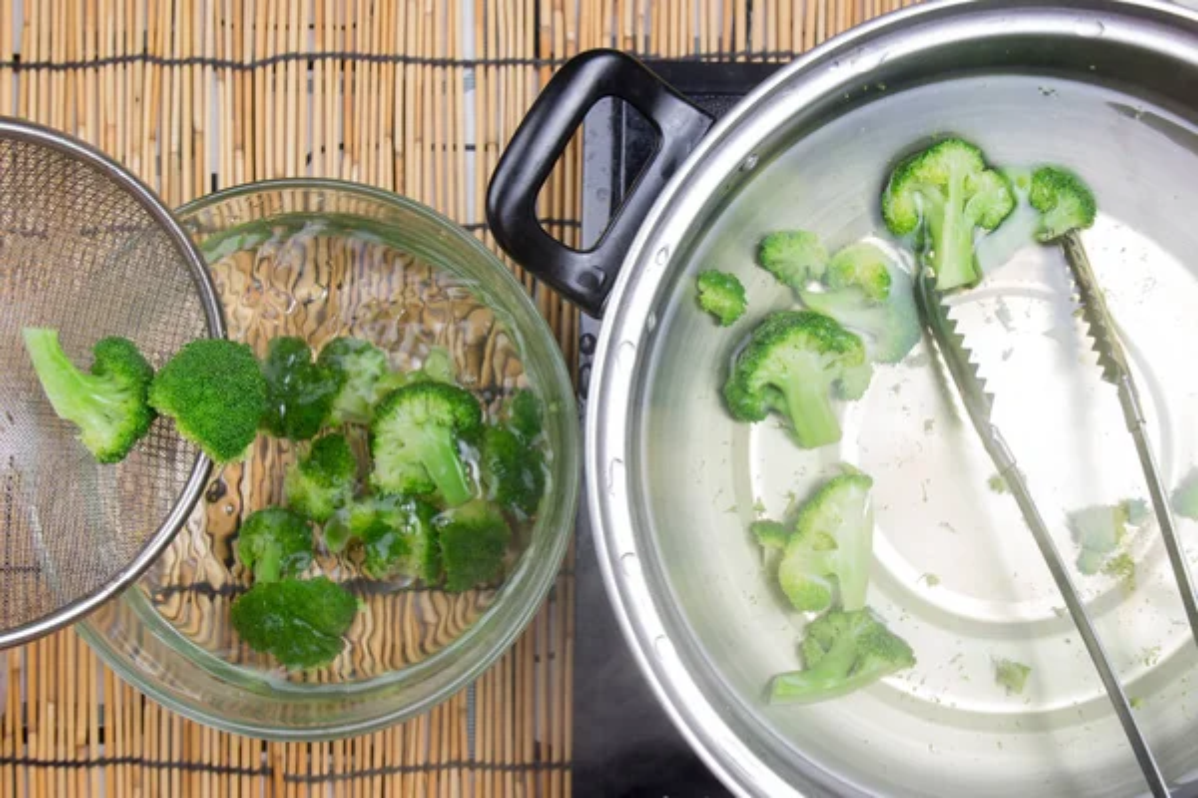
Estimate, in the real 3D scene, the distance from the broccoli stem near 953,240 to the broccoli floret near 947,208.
About 1.2 centimetres apart.
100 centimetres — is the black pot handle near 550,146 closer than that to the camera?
Yes.
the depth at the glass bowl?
That's 58.9 centimetres.
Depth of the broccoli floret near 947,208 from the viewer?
Somewhere near 58.0 centimetres.
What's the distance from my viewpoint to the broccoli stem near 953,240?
Its depth is about 58.3 centimetres.
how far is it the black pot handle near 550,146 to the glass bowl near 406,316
Roughly 9.9 centimetres in a straight line.
